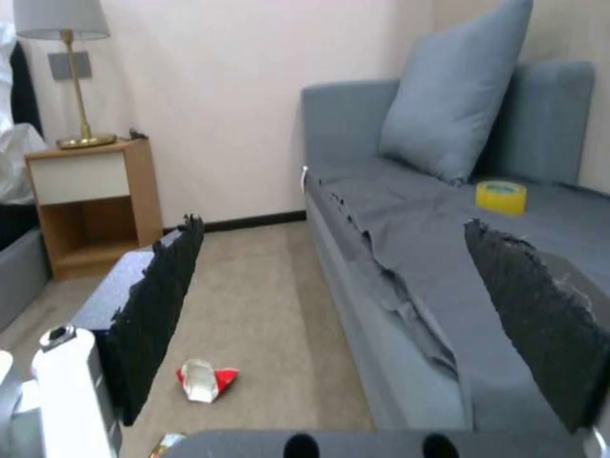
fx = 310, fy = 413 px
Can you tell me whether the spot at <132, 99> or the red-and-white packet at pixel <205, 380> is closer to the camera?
The red-and-white packet at pixel <205, 380>, I think.

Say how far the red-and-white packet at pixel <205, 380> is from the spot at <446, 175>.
~35.5 in

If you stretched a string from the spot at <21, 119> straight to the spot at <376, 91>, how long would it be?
roughly 68.4 in

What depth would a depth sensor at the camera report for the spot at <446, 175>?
Somewhere near 41.6 in.

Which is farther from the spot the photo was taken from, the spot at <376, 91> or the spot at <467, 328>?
I think the spot at <376, 91>.

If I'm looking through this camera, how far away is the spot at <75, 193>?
Maybe 52.5 in.

